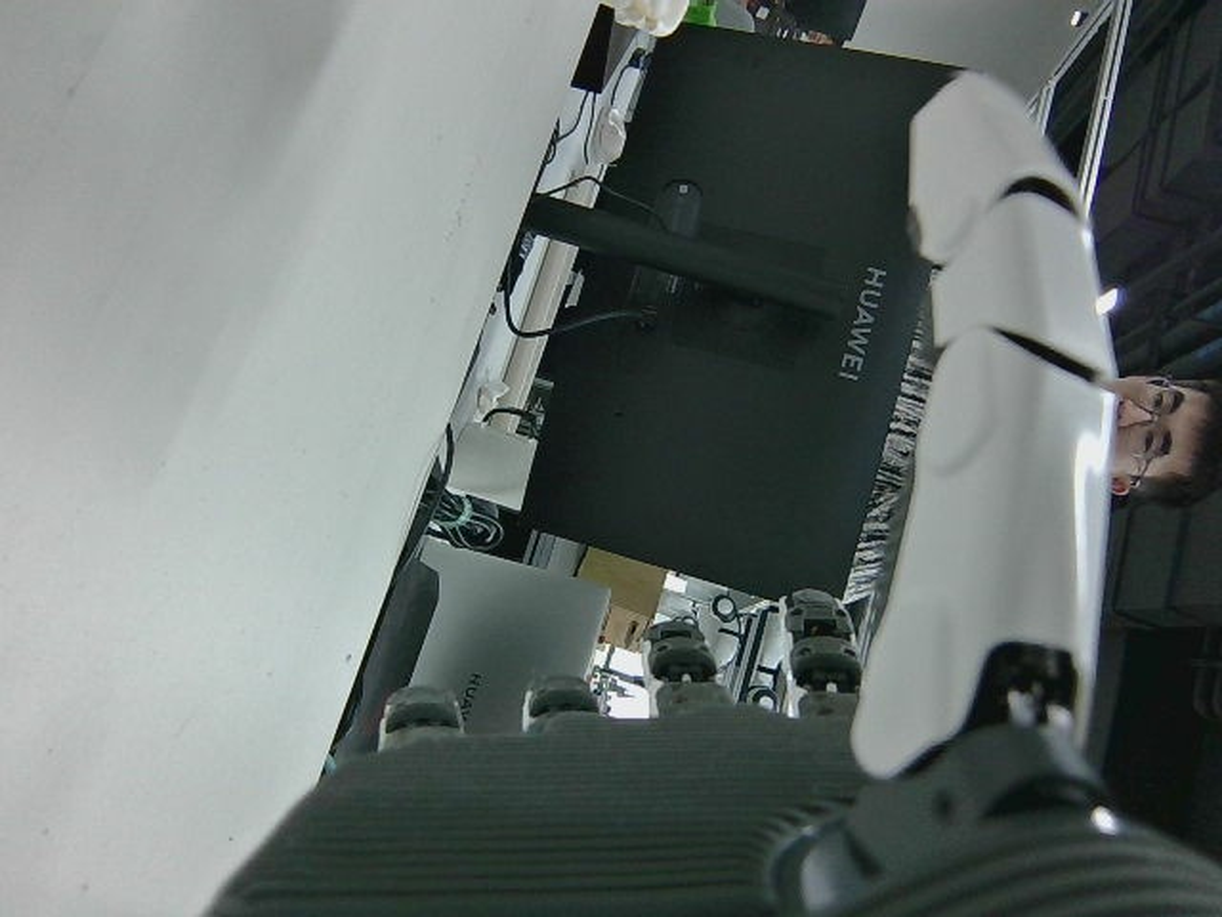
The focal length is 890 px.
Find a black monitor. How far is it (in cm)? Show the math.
Position in the image: (711, 447)
Edge pixels: (670, 567), (810, 47)
Span in pixels = √((810 − 670)² + (567 − 47)²) = 539 px
Actual span ≈ 51.7 cm
Distance from the camera = focal length × actual span / span in pixels = 890 × 51.7 / 539 = 85.4 cm
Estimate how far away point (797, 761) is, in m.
0.096
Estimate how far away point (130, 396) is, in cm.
26.2
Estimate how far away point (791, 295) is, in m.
0.753
